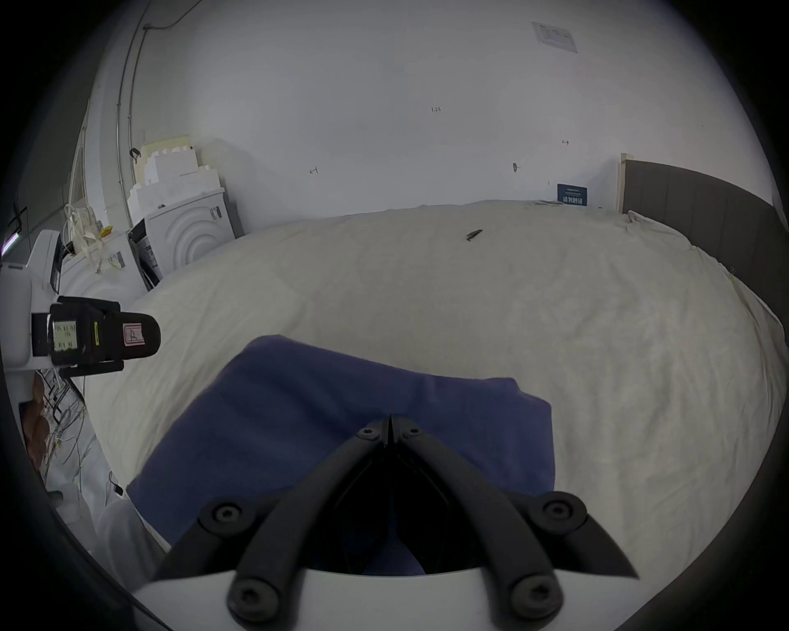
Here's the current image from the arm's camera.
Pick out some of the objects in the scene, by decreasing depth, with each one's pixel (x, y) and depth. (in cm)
- dark blue box: [566, 194], 82.2 cm
- blue folded cloth: [281, 406], 14.4 cm

